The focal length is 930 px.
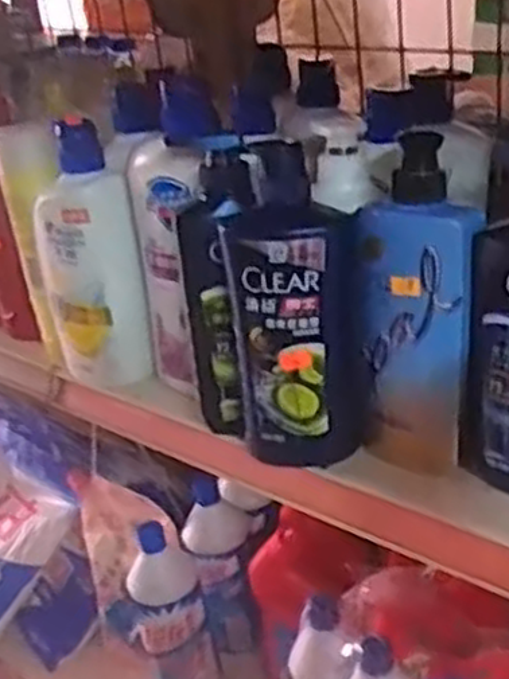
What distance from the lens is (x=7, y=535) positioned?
124.0 cm

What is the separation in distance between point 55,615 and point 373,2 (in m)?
0.83

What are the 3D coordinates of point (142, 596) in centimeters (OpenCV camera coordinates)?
(-11.7, 26.8, 96.5)

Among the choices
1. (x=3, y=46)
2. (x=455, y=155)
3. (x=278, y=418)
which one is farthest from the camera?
(x=3, y=46)

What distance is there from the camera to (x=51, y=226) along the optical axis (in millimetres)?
781

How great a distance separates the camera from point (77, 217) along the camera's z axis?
0.77 metres

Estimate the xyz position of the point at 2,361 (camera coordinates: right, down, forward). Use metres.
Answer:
(-0.338, 0.031, 1.294)

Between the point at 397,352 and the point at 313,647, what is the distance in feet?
1.01

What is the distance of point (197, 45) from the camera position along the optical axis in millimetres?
940

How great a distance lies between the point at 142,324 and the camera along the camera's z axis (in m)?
0.81

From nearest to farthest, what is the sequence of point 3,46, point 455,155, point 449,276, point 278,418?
point 449,276 → point 278,418 → point 455,155 → point 3,46

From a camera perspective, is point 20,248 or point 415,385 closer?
point 415,385

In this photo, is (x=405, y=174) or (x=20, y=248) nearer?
(x=405, y=174)

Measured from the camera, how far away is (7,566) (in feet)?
3.99

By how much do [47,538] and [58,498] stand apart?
8.4cm

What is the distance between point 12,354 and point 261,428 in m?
0.71

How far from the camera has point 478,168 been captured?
756 mm

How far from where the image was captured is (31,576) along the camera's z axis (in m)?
1.21

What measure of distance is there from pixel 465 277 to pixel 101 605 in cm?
72.1

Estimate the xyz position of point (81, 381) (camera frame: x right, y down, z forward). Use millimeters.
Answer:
(-157, 39, 867)

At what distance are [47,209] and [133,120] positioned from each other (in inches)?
4.37

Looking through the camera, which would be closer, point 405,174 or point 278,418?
point 405,174

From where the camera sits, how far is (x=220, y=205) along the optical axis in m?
0.67
